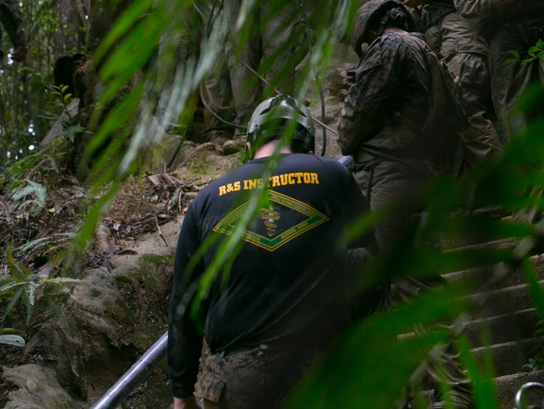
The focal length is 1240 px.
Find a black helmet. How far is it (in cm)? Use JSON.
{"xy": [279, 120], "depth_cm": 478.4}
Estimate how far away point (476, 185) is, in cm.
437.5
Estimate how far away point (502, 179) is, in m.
4.402
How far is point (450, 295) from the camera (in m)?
4.347
